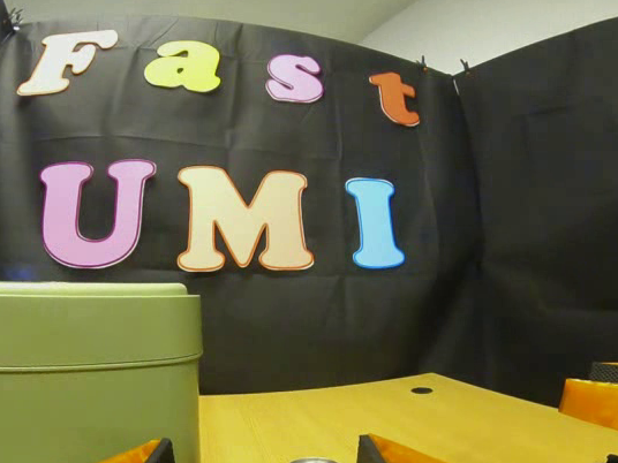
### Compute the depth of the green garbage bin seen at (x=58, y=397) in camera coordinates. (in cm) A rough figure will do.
14

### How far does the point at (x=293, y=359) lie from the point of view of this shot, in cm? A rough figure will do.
84

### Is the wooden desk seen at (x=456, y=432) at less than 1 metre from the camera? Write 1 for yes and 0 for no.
1

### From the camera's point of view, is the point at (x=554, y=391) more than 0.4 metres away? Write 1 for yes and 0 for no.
1

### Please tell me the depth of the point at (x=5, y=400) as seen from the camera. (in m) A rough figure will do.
0.12

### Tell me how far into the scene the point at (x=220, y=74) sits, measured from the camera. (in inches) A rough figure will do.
39

